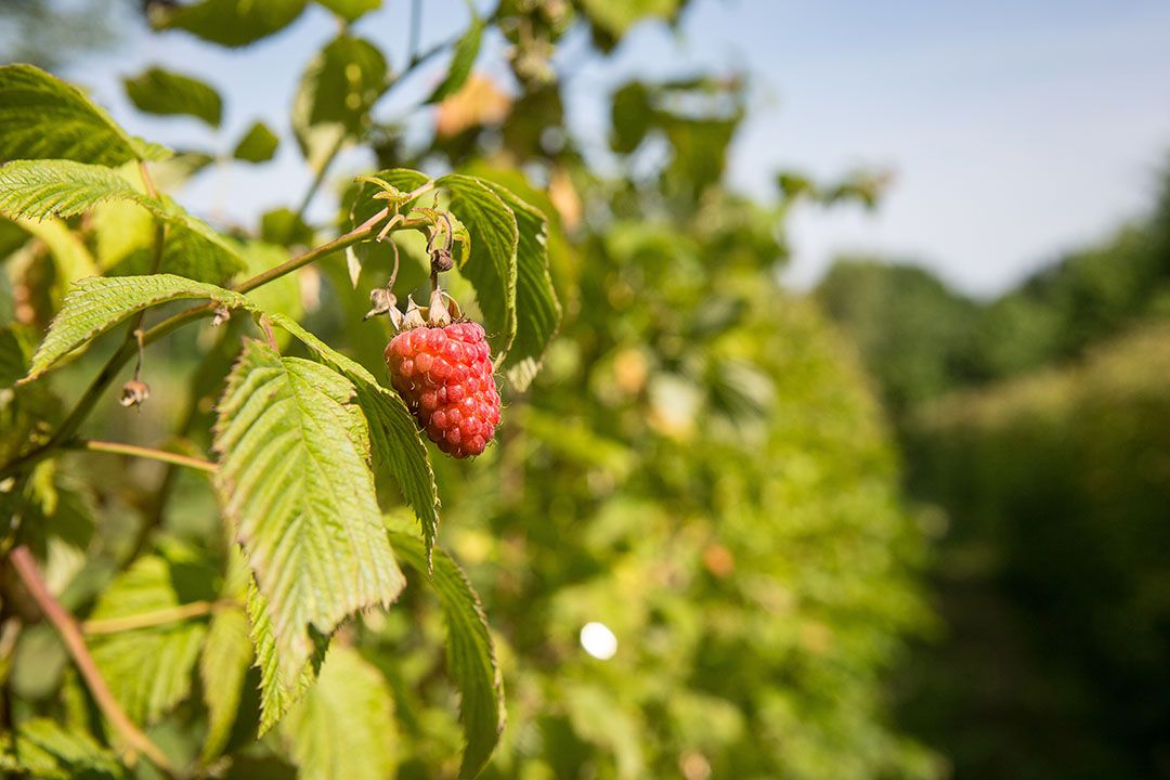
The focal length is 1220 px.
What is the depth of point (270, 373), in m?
0.178
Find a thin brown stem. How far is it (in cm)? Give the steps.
Location: (147, 454)
Edge pixels: (77, 442), (217, 467)
Span in the image = √((217 - 77)² + (467 - 442)²) = 142 px
Physical span ≈ 2.6 cm
Distance = focal length × physical span / span in the image = 1220 × 2.6 / 142 = 22.3 cm
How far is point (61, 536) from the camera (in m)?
0.300
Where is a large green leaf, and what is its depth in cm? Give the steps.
Location: (302, 499)
Edge pixels: (271, 349), (298, 686)
Span in the image = √((298 - 271)² + (686 - 349)²) = 338 px
Physical span ≈ 4.8 cm
Distance = focal length × physical span / span in the image = 1220 × 4.8 / 338 = 17.3 cm
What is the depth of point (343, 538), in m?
0.173
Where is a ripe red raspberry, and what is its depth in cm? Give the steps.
Location: (447, 385)
Edge pixels: (420, 327), (480, 452)
Span in the image = √((480 - 420)² + (452 - 327)²) = 139 px
Physical span ≈ 2.2 cm
Distance = focal length × physical span / span in the image = 1220 × 2.2 / 139 = 19.3 cm
